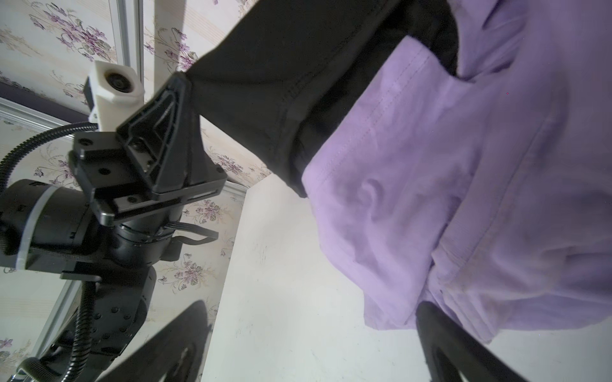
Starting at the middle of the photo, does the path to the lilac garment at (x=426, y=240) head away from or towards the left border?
away from
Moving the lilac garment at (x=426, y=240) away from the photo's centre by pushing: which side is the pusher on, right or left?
left
